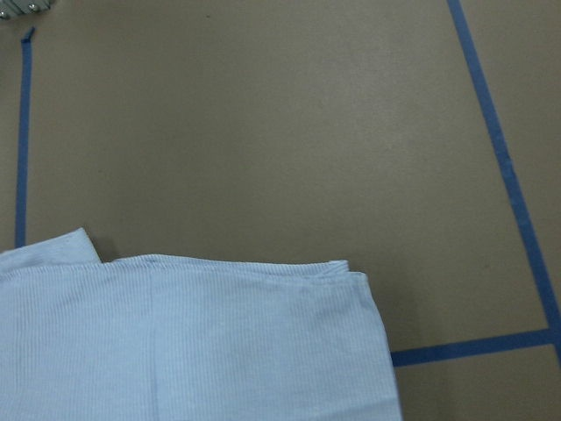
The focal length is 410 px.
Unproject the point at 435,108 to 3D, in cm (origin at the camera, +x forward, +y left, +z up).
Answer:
(32.3, -12.2, 8.0)

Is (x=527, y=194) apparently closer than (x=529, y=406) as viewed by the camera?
No

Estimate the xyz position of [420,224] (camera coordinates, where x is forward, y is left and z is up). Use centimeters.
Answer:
(30.1, -10.3, -1.1)

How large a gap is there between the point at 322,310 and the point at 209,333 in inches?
3.32

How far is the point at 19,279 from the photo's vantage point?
0.328 meters

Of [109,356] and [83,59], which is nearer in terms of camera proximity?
[109,356]

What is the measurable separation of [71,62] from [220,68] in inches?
5.86

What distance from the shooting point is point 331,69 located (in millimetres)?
345

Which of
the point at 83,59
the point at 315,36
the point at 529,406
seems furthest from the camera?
the point at 83,59

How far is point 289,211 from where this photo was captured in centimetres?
31.7

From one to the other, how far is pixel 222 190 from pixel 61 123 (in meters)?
0.169

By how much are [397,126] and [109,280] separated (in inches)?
10.07

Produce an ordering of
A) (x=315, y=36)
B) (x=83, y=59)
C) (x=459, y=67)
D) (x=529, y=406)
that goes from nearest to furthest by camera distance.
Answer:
1. (x=529, y=406)
2. (x=459, y=67)
3. (x=315, y=36)
4. (x=83, y=59)

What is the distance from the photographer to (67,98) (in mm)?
375

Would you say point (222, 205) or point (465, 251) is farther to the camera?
point (222, 205)

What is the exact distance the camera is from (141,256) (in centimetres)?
32.2

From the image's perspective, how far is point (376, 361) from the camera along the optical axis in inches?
10.86

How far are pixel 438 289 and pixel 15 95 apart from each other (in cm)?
41.2

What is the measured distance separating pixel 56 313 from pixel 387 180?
0.905 feet

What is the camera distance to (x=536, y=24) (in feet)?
1.083

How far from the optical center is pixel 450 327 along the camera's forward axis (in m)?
0.279

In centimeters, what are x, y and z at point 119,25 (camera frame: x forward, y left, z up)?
(39.0, 15.6, 17.7)

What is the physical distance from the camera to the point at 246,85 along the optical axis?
1.157 ft
